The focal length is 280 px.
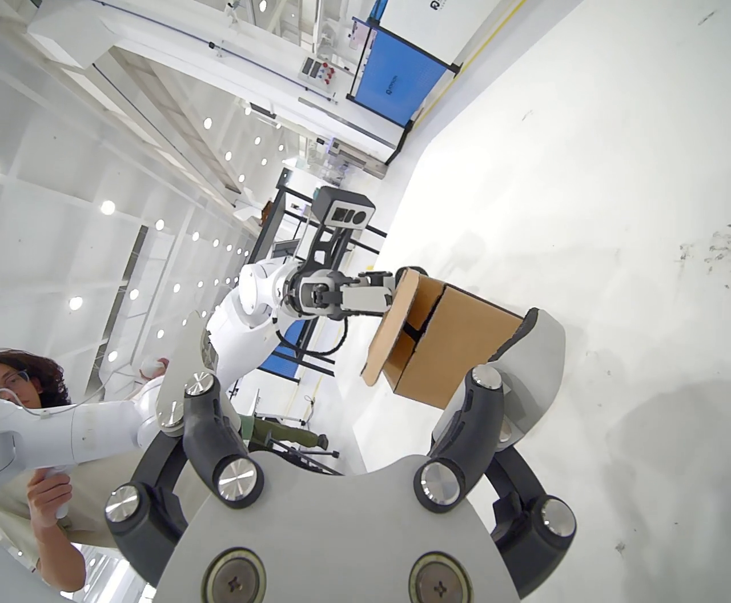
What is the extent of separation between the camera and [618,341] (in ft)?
0.449

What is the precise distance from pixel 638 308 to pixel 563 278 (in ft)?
0.179

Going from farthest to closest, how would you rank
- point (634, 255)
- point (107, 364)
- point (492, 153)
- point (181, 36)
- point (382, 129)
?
point (107, 364), point (382, 129), point (181, 36), point (492, 153), point (634, 255)

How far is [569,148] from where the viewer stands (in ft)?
0.708

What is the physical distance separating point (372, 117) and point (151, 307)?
4618 mm

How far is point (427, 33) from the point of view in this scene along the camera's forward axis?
250.7 cm

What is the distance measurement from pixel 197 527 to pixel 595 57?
0.394m

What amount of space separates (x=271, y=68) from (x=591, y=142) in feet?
12.195

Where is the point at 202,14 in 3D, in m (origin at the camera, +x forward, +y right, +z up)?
(2.496, -1.493, 2.837)

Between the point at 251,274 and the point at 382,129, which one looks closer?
the point at 251,274

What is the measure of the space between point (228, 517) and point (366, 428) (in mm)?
365

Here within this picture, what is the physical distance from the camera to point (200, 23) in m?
2.514

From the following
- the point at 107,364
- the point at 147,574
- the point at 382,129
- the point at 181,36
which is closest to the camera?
the point at 147,574

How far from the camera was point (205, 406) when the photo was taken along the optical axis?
75 mm

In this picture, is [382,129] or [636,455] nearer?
[636,455]

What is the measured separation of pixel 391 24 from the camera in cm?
249.2

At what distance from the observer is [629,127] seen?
16.6cm

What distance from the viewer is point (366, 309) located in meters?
0.234

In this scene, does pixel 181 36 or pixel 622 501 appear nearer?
pixel 622 501

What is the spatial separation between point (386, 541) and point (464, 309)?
0.148 meters

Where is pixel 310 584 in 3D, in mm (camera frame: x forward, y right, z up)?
(44, -7, -49)

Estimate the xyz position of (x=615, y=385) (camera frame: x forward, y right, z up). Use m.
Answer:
(0.130, 0.136, -0.046)

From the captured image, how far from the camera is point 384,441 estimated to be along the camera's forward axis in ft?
1.071
